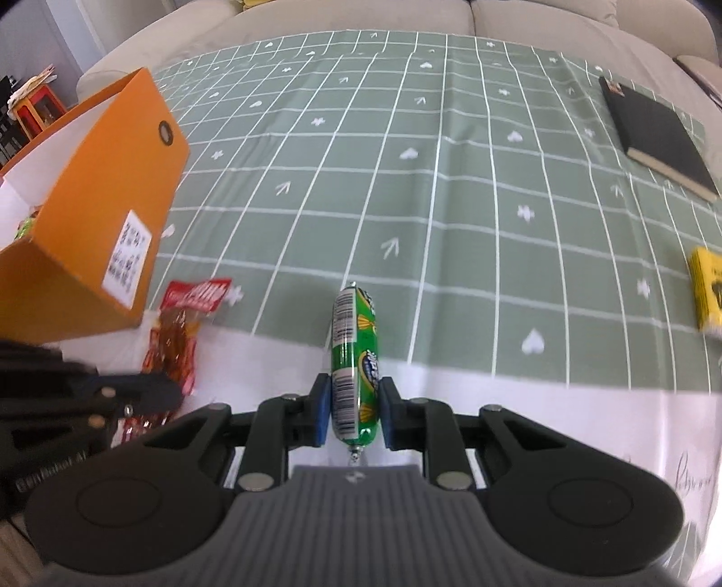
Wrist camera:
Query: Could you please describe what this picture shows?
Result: A black gripper holds a slim green packet above a table covered with a green and white grid-patterned cloth, with an orange box and a red-and-brown packet to the left, and a dark flat object and something yellow to the right.
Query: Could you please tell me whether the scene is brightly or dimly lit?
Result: The scene is brightly lit with soft, even light.
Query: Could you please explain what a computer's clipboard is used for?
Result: It temporarily holds copied or cut content so that it can be pasted elsewhere.
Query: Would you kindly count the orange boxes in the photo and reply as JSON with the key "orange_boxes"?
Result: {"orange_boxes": 1}
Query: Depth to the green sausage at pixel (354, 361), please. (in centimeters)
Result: About 13.9 cm.
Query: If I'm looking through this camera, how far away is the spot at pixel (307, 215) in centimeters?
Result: About 24.0 cm.
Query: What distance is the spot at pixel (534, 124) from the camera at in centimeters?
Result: About 26.7 cm.
